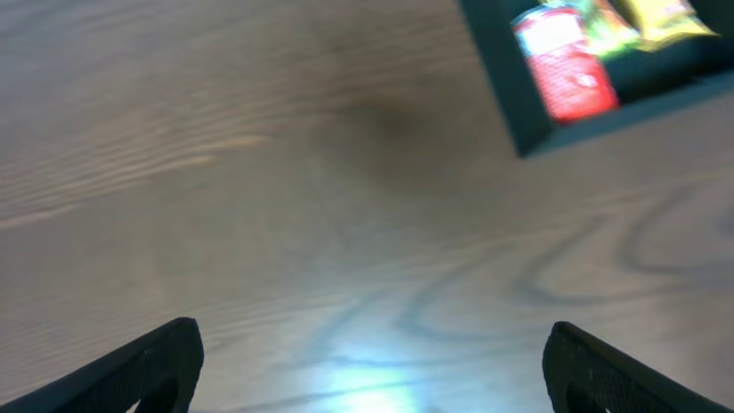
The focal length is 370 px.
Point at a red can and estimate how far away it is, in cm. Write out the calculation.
Pixel: (567, 68)
Opposite edges: (533, 75), (589, 51)
Size in pixels = √((589 - 533)² + (75 - 51)²) = 61 px
Physical size ≈ 4.8 cm
Depth = focal length · physical size / size in pixels = 370 · 4.8 / 61 = 29.1 cm
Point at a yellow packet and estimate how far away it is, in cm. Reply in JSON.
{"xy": [669, 23], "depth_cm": 33.3}
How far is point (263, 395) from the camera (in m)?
0.348
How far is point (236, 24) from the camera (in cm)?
41.2
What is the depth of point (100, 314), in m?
0.374
